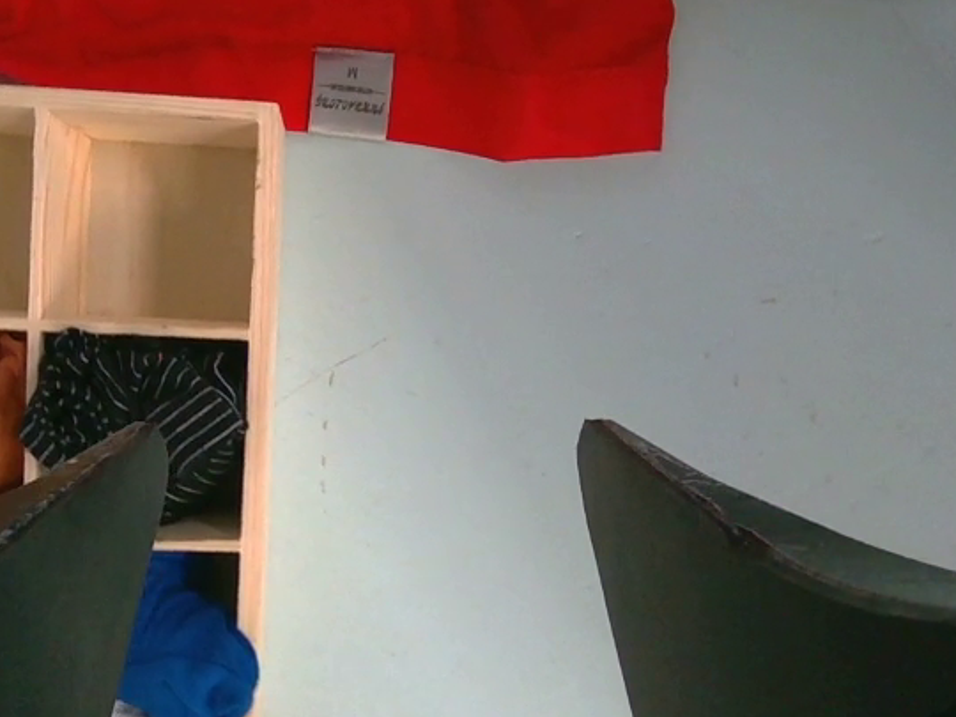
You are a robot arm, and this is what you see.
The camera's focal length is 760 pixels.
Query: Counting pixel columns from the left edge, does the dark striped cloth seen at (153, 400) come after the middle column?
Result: no
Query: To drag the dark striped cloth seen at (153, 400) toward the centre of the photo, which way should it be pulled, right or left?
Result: right
